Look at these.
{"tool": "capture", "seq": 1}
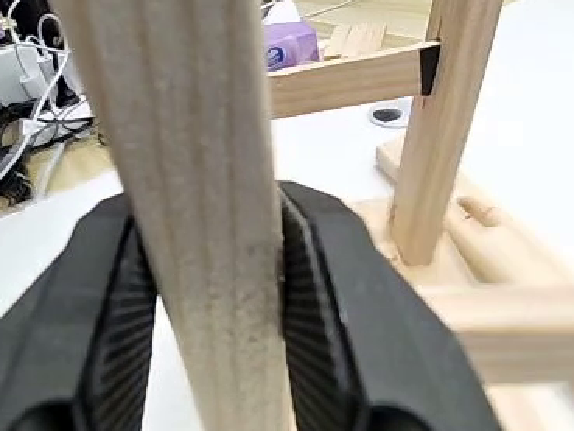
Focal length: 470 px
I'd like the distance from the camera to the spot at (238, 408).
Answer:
9.7 cm
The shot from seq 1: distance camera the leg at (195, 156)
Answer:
6.3 cm
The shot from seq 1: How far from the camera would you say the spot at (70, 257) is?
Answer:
6.8 cm
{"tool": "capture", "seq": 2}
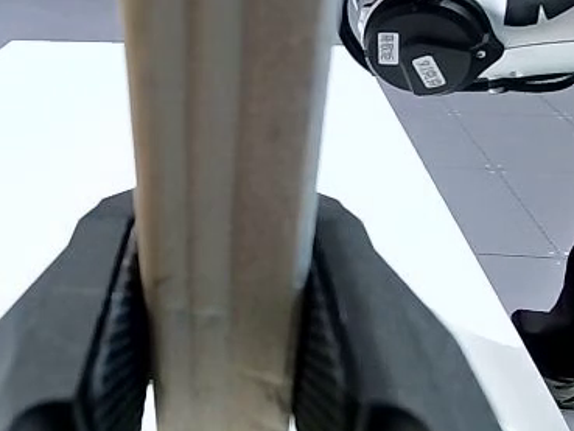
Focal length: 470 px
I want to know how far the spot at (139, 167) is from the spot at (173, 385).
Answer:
3.7 cm
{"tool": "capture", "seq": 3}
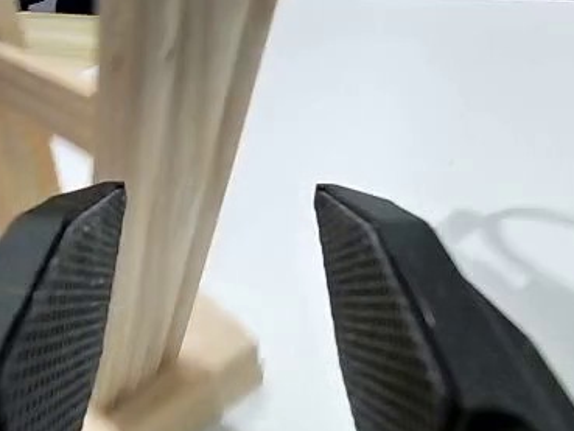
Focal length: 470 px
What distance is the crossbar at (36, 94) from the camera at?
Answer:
13.1 cm
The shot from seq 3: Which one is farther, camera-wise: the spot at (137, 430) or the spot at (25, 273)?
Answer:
the spot at (137, 430)
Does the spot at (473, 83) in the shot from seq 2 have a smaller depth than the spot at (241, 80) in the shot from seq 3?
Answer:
no
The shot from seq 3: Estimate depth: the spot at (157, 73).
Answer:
9.3 cm
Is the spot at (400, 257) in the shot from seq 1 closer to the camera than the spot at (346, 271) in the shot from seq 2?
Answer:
no
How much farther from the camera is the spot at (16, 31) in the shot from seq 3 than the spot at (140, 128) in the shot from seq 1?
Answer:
9.5 cm
